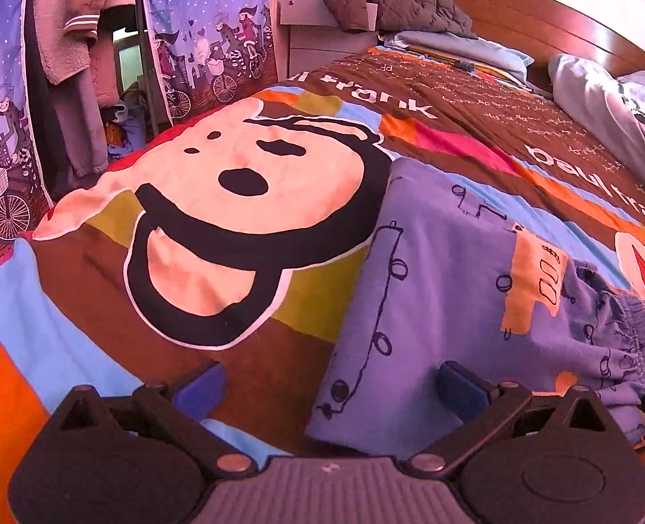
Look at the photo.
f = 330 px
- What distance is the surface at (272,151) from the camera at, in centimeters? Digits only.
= 28.9
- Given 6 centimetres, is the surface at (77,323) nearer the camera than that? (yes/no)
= No.
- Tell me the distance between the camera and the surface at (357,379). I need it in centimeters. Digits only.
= 12.1
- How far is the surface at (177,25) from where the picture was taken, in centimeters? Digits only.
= 61.1
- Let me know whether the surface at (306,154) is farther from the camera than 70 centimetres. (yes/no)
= No.
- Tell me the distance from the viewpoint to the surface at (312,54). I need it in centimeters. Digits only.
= 128.2
